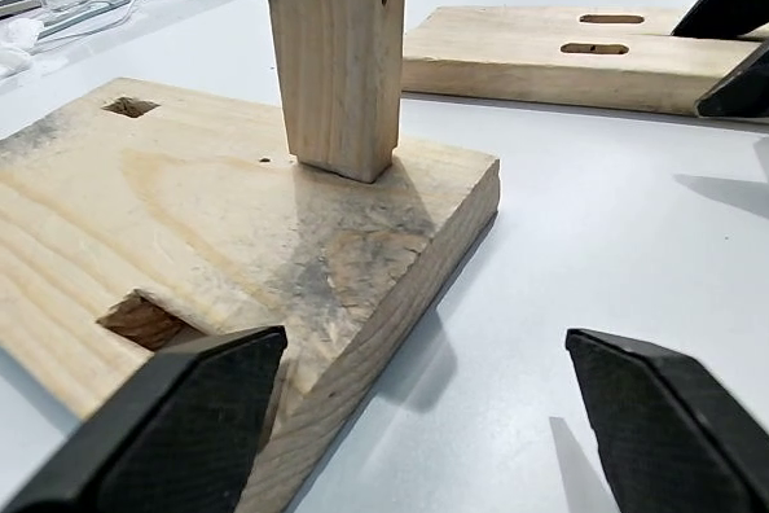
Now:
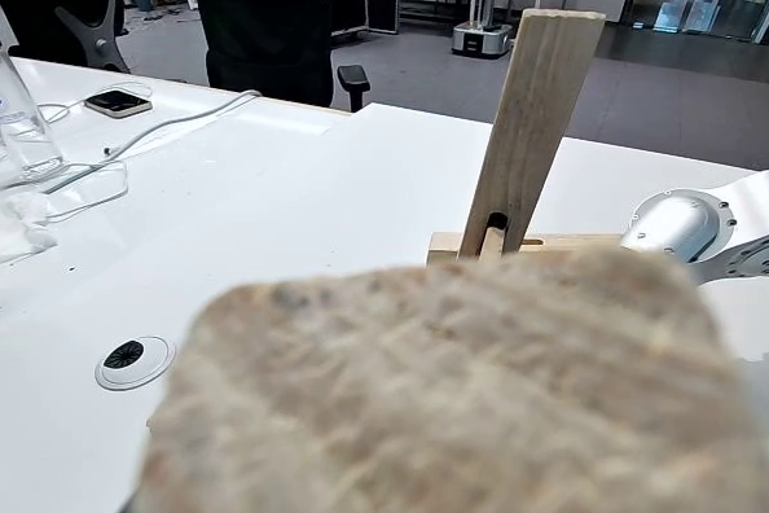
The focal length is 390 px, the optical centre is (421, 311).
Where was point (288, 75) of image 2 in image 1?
out of view
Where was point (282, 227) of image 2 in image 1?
[255, 33]
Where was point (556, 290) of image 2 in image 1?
moved
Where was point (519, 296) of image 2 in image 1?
moved
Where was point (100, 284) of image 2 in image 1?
[31, 94]
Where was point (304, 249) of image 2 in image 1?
[263, 52]
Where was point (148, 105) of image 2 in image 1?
out of view
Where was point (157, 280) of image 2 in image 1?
[81, 88]
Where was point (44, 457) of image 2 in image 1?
out of view
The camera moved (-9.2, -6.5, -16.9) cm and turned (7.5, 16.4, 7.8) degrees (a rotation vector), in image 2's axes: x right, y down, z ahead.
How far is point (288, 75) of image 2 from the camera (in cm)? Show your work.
Same point in image 1: out of view, so can't triangulate
Estimated depth ≈ 148.3 cm
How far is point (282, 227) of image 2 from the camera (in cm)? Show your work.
Same point in image 1: (255, 33)
Lens distortion: small
With the camera's turn undone = (255, 33) rotated by (-7.5, -16.4, -7.8) degrees = (83, 94)
Disparity in x = 83 - 282 = -199 px
Pixels from centre = 83 - 421 = -338 px
Depth = (focal length * move right - pixels from centre * move ahead) / disparity = (390 * (-9.2) - (-338) * (-16.9)) / (-199) = (-3588 - 5712.2) / (-199) = -9300.2 / (-199) = 46.7 cm
